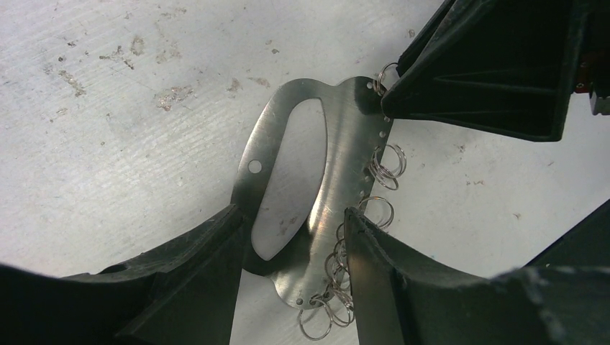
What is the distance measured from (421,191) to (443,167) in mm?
24

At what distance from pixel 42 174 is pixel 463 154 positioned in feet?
0.847

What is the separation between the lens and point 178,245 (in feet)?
0.306

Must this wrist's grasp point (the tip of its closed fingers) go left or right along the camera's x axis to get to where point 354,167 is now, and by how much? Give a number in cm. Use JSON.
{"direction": "right", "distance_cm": 3.8}

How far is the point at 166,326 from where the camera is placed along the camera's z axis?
6.7 centimetres

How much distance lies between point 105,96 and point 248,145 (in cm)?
8.1

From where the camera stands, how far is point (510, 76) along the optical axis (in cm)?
12.8

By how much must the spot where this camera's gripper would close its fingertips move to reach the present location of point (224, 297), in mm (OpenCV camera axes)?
(-23, 26, -38)

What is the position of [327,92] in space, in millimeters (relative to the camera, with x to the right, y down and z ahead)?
(15, -53, 196)

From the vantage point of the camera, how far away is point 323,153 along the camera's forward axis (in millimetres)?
196

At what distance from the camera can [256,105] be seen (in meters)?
0.186

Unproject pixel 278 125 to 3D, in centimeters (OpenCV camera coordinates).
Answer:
(-1.5, -3.1, 18.9)

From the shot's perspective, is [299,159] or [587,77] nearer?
[587,77]

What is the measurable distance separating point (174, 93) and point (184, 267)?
0.128 m

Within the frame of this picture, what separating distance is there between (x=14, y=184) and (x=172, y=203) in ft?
0.253

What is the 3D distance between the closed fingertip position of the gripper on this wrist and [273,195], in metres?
0.043

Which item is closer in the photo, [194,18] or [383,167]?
[194,18]

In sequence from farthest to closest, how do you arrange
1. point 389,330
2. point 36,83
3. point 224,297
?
point 36,83, point 224,297, point 389,330

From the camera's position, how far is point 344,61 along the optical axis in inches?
7.77

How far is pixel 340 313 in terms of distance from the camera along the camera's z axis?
0.203 m

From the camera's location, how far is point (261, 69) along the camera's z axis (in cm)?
18.6

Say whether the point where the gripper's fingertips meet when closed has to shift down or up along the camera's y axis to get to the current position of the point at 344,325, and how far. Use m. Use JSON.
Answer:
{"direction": "down", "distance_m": 0.081}

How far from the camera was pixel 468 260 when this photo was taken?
0.737ft

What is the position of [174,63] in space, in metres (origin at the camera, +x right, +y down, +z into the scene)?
(-0.073, -0.064, 0.174)

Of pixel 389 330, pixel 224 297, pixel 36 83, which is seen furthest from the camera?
pixel 36 83

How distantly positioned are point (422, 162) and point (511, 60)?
0.097 m

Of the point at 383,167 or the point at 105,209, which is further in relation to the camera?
the point at 383,167
